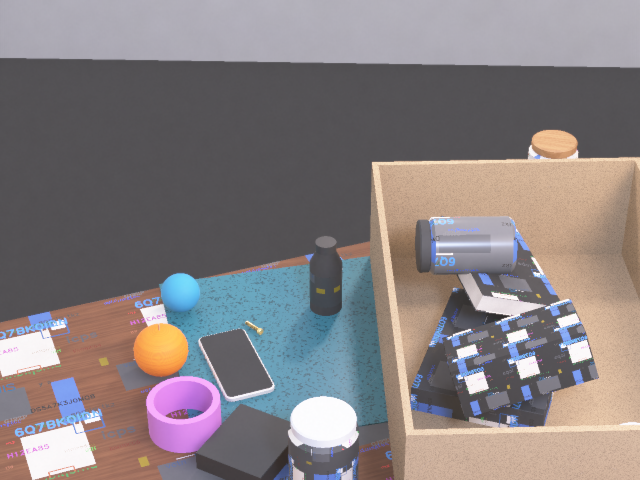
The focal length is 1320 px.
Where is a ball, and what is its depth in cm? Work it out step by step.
Pixel: (180, 292)
Edge pixels: (161, 292), (199, 292)
Apparent size = 199 - 161 = 38 px
Actual size: about 5.5 cm
Depth = focal length * actual size / apparent size = 1320 * 5.5 / 38 = 191.1 cm
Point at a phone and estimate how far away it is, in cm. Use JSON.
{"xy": [236, 365], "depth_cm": 181.4}
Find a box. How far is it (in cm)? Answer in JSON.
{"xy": [246, 446], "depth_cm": 165.0}
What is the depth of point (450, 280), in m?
1.994
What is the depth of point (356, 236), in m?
3.683
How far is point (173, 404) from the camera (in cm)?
174.1
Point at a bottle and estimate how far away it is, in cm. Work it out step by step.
Pixel: (325, 278)
Edge pixels: (325, 236), (325, 315)
Apparent size = 315 - 236 = 79 px
Actual size: about 12.0 cm
Depth = focal length * actual size / apparent size = 1320 * 12.0 / 79 = 200.5 cm
